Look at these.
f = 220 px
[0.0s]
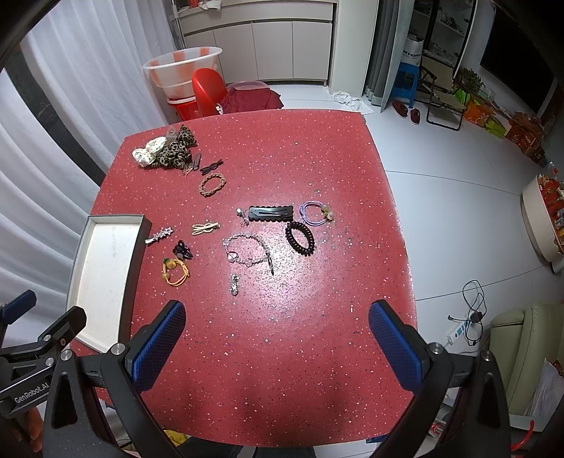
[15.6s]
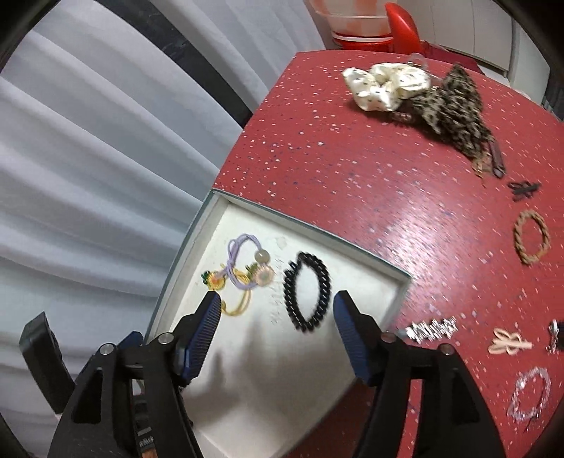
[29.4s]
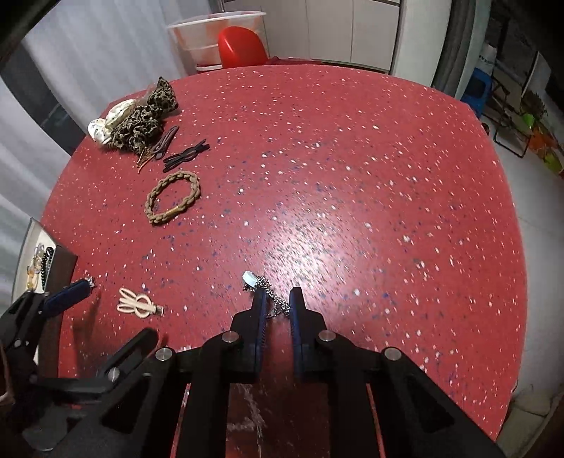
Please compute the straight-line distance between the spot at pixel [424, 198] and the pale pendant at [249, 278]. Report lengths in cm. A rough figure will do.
16 cm.
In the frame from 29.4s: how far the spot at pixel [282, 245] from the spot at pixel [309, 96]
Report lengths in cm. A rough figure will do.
19 cm.
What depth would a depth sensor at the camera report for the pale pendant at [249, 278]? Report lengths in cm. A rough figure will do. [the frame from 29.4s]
14 cm.
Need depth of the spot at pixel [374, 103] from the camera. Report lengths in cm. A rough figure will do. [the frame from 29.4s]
20 cm.
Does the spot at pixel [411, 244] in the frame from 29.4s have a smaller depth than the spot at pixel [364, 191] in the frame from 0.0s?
Yes.
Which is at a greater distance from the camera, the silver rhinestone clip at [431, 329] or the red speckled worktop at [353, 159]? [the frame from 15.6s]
The red speckled worktop.
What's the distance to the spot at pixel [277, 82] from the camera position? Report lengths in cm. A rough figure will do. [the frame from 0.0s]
156 cm.
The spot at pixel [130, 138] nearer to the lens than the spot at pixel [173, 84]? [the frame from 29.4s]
Yes.
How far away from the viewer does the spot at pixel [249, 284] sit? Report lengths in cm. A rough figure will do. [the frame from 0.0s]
35 cm.
